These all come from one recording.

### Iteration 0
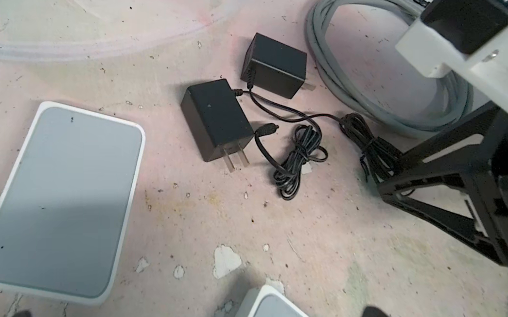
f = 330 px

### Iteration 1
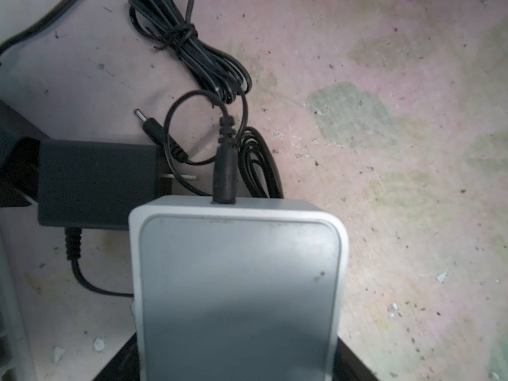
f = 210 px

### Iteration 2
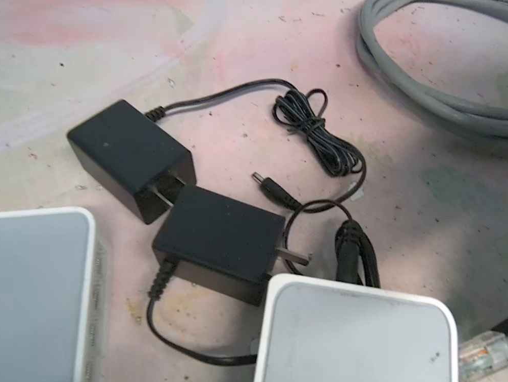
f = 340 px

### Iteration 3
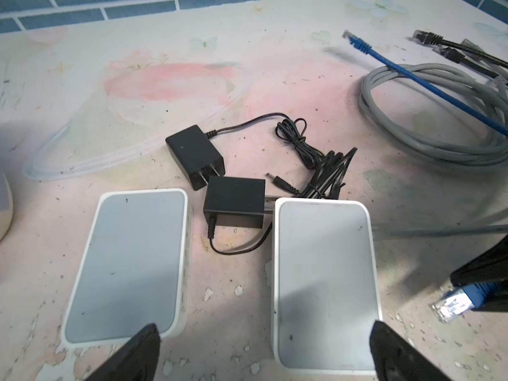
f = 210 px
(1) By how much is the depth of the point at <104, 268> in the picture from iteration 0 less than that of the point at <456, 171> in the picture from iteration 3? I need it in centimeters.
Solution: 6.1 cm.
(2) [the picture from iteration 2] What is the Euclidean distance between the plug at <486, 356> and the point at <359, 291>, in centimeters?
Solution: 5.1 cm.
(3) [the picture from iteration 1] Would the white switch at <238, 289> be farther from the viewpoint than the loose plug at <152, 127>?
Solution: No.
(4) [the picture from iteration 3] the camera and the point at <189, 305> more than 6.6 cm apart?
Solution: Yes.
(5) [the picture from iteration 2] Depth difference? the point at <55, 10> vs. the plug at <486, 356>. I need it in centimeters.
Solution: 18.1 cm.
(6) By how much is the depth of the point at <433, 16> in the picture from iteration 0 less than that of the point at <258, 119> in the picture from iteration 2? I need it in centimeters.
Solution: 4.9 cm.
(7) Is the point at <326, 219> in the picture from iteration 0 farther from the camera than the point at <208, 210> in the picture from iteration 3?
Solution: Yes.
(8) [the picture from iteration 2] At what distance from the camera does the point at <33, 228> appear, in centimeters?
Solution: 15.5 cm.
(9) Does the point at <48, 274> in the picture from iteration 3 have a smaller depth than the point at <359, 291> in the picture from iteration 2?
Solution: No.
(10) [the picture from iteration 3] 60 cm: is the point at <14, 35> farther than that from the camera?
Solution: No.
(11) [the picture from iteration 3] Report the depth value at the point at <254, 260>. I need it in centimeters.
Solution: 17.6 cm.
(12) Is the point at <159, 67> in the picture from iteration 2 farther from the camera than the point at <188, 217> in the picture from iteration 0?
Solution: Yes.
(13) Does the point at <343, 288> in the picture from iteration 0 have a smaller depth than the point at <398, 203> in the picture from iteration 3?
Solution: No.
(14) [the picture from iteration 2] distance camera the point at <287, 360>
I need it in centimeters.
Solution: 10.9 cm.
